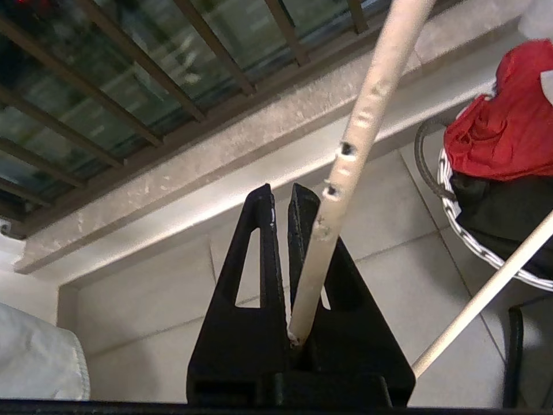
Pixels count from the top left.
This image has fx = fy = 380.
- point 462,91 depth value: 89.5 centimetres
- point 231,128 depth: 89.6 centimetres
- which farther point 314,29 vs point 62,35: point 314,29
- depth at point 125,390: 109.3 centimetres
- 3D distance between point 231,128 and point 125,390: 85.0 centimetres
